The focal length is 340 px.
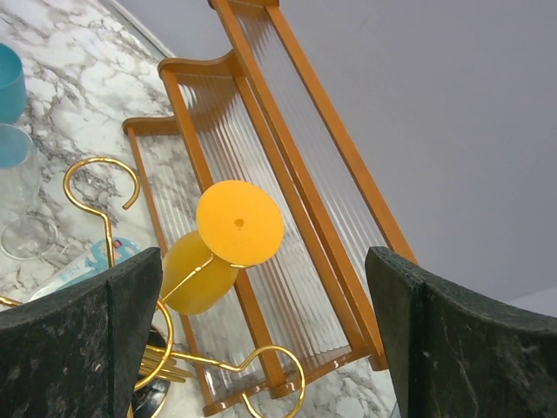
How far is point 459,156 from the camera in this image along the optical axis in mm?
555

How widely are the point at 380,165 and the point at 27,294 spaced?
0.59 meters

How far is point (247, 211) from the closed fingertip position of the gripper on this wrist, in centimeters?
14.0

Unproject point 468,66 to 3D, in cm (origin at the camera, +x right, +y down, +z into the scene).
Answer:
(26.8, -20.5, 48.3)

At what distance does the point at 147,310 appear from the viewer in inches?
5.10

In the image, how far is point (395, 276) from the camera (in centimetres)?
11.3

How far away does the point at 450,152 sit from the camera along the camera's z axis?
56.1 cm

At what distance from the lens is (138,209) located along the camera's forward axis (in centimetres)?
56.7

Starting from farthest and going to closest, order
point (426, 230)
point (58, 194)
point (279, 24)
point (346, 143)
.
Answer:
point (426, 230)
point (58, 194)
point (279, 24)
point (346, 143)

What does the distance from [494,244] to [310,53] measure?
0.47m

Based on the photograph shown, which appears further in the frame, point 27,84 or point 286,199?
point 27,84

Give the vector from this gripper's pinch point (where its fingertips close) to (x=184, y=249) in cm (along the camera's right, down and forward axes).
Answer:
(-8.7, 2.0, 18.7)

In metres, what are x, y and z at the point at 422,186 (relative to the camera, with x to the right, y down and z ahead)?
(0.259, -0.043, 0.622)

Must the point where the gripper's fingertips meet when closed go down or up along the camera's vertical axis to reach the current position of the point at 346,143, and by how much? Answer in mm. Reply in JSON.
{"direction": "up", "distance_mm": 99}

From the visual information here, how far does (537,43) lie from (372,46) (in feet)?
0.71

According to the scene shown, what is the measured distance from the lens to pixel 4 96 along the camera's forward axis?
0.40 m

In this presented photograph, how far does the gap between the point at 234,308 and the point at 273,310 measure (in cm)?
6.9

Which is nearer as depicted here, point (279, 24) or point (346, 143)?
point (346, 143)

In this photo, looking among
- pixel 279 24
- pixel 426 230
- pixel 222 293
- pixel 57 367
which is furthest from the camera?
pixel 426 230

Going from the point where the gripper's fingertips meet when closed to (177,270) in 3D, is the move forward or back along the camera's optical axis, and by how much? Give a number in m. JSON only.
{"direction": "forward", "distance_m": 0.186}

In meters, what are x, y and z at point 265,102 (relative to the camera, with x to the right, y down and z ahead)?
(-0.017, -0.121, 0.383)

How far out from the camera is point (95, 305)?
0.09m

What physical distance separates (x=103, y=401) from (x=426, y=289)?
0.316ft

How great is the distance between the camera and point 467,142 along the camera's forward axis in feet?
1.76

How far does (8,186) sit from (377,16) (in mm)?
569

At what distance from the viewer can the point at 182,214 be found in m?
0.60

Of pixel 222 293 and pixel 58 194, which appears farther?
pixel 58 194
